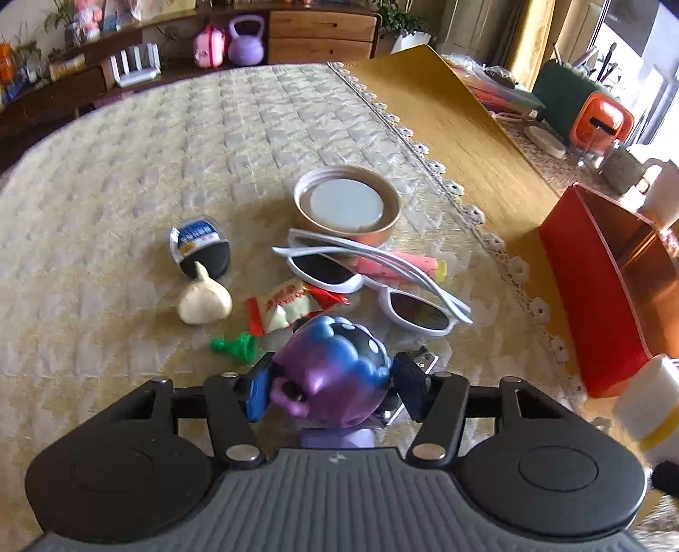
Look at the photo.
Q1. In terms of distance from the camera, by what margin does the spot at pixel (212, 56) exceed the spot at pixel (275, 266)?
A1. ~94cm.

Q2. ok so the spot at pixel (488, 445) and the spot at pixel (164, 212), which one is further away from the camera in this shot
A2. The spot at pixel (164, 212).

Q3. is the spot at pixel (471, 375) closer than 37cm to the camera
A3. Yep.

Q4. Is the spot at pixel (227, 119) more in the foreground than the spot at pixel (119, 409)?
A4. Nope.

